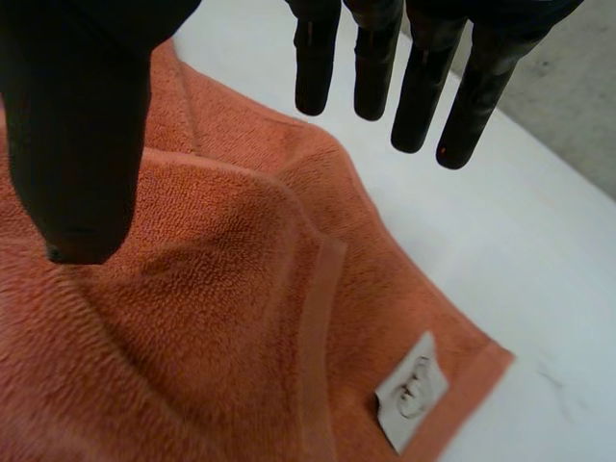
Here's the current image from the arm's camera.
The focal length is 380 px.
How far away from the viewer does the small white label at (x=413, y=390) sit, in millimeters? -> The camera is 186 mm from the small white label at (x=413, y=390).
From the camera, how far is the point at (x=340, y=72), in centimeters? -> Somewhere near 39.9 cm.
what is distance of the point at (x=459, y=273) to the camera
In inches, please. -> The point at (x=459, y=273) sits about 10.4 in away.
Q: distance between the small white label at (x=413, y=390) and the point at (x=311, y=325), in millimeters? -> The distance is about 60 mm.
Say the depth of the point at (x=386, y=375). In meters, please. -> 0.187 m or so.
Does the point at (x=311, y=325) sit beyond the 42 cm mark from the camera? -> nope
